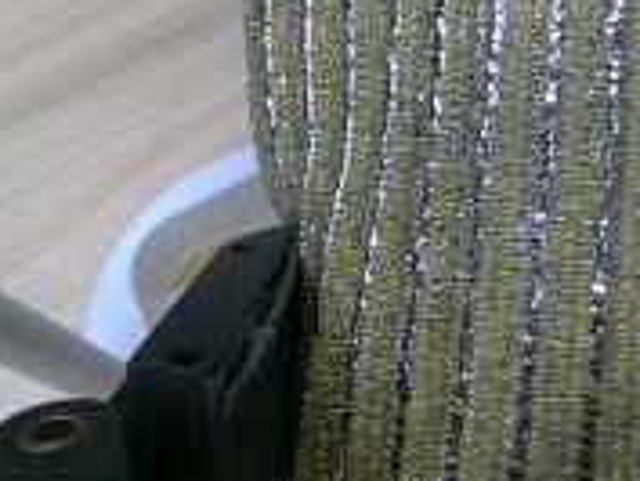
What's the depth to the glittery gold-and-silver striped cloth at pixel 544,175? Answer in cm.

Around 7.6 cm.

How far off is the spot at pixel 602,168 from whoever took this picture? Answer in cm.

Around 7.4 cm.

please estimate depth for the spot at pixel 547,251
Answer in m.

Around 0.076 m.

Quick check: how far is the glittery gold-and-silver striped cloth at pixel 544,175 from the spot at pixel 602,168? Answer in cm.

Around 0.6 cm.

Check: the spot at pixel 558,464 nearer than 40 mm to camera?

No.

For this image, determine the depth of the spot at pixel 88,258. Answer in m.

Around 0.178 m.

